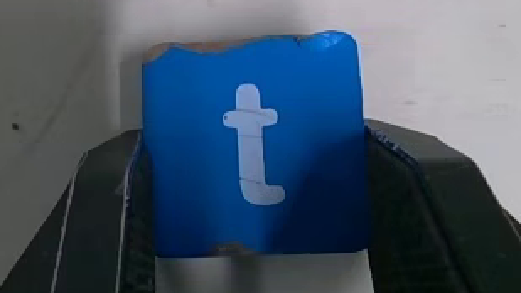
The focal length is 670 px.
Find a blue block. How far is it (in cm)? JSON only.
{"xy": [252, 125], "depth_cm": 9.7}
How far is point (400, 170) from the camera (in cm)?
7.9
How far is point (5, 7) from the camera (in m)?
0.12
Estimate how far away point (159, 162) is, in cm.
9.9
